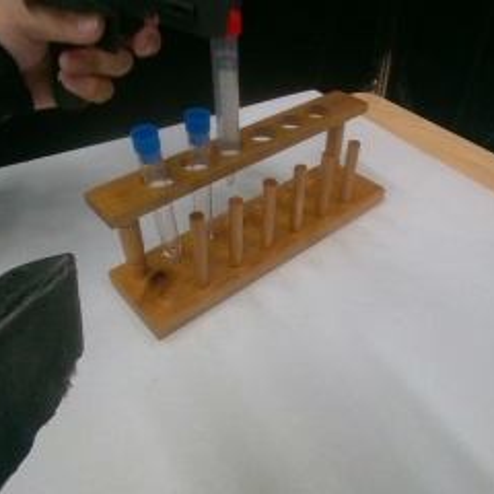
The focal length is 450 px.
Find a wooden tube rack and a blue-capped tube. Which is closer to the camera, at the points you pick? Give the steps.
Wooden tube rack: at (291, 215), depth ≈ 34.7 cm
Blue-capped tube: at (143, 134), depth ≈ 25.7 cm
Compare the depths: 25.7 < 34.7
Closer to the camera: blue-capped tube
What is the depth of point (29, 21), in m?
0.274
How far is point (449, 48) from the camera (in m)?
1.365
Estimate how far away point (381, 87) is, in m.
1.515
